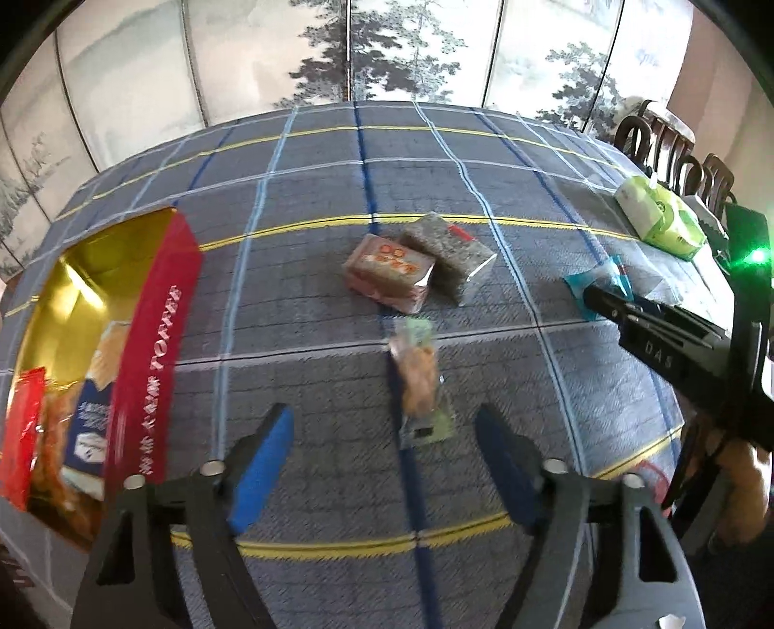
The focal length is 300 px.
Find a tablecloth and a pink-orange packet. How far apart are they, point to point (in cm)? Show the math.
Tablecloth: pixel (315, 300), depth ≈ 18.7 cm
Pink-orange packet: pixel (387, 270), depth ≈ 17.4 cm
Gap across the image ≈ 4.9 cm
Depth gap = 18.7 - 17.4 = 1.3 cm
Distance = sqrt(gap across the image^2 + depth gap^2) = sqrt(4.9^2 + 1.3^2) = 5.1 cm
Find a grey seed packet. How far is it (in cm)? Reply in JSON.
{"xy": [449, 252], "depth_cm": 17.9}
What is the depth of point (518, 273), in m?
0.21
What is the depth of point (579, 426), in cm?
14.9
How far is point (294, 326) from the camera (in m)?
0.18
